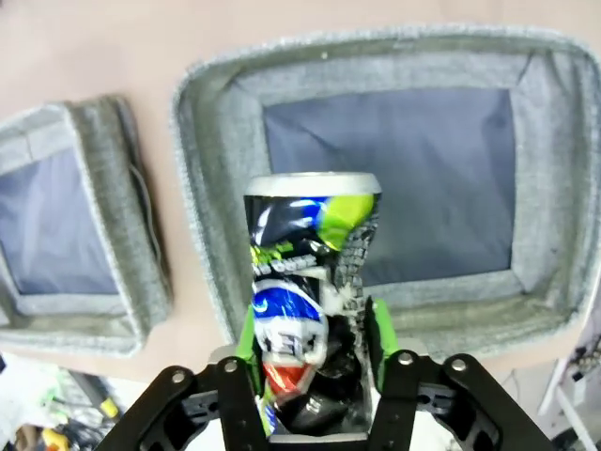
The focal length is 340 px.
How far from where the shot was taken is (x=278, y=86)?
23.6 centimetres

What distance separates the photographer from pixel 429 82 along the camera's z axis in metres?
0.23

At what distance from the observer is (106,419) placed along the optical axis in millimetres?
589

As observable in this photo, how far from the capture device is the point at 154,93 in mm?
259

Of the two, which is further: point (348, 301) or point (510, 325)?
point (510, 325)

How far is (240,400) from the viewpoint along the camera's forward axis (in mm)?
90

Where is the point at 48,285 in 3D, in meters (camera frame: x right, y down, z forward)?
(-0.299, 0.061, 0.333)

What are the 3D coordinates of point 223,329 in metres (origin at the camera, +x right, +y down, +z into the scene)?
(-0.051, 0.066, 0.228)

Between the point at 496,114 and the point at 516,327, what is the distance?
174 millimetres

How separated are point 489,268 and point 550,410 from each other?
72.45 inches

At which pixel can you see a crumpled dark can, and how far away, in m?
[309,272], 0.104 m

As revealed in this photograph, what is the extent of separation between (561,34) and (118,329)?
1.373 ft

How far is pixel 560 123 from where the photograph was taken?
0.682 feet

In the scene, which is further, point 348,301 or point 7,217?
point 7,217

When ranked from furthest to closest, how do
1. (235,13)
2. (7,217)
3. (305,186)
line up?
(7,217), (235,13), (305,186)

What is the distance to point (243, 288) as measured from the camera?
26.2 cm

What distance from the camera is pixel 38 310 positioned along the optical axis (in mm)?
340

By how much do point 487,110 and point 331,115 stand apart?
12.8 cm
